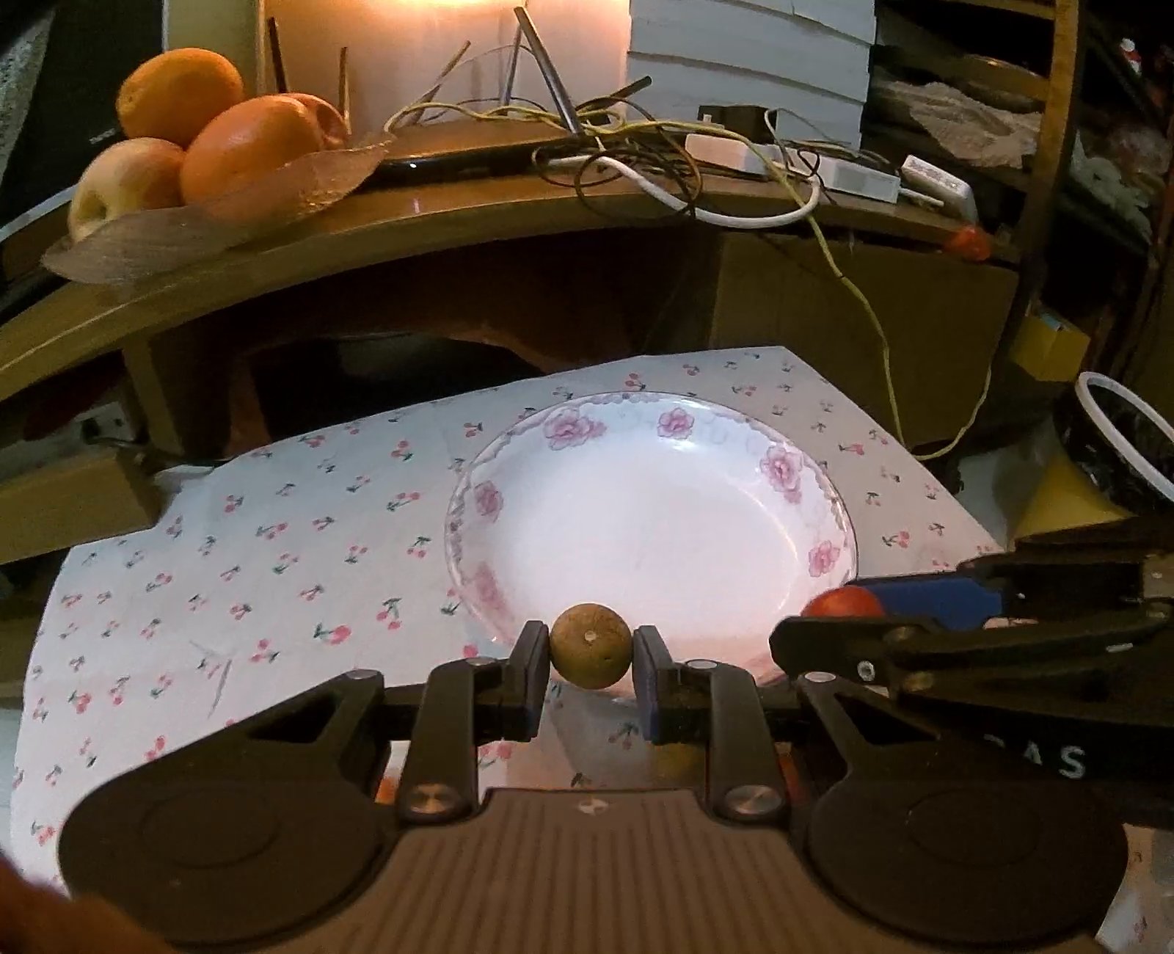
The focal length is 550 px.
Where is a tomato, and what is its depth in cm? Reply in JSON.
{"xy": [850, 601], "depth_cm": 14.6}
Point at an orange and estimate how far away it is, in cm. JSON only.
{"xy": [263, 133], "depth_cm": 19.0}
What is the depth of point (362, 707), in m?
0.081
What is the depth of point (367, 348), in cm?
39.2
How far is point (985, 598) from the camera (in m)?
0.122
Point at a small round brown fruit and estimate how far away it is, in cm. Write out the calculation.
Position in the image: (588, 637)
Opposite edges: (591, 603), (591, 689)
Size in the image = 689 − 603 = 86 px
Physical size ≈ 2.3 cm
Distance = focal length × physical size ÷ size in the image = 550 × 2.3 ÷ 86 = 14.7 cm
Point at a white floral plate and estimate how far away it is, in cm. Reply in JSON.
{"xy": [674, 511], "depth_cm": 27.4}
